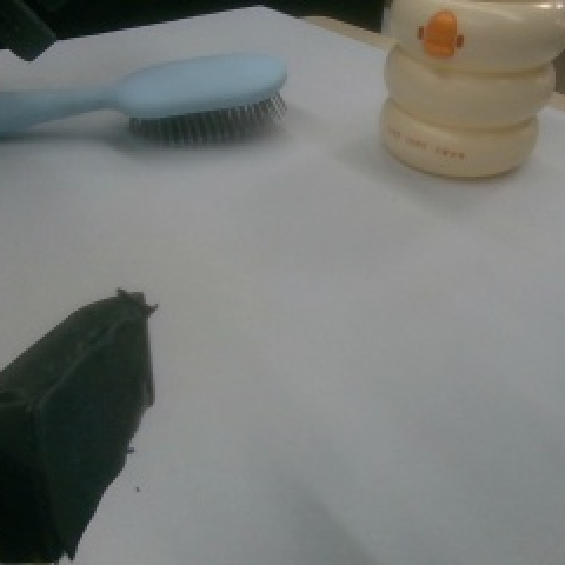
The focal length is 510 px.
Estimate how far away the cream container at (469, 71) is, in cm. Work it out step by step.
Actual size ≈ 9.4 cm
Edge pixels: (389, 88), (552, 88)
Size in the image = 552 - 389 = 163 px
Depth = focal length × actual size / size in the image = 510 × 9.4 / 163 = 29.4 cm
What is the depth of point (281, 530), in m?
0.156
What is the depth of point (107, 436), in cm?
7.5
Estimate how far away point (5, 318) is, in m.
0.218
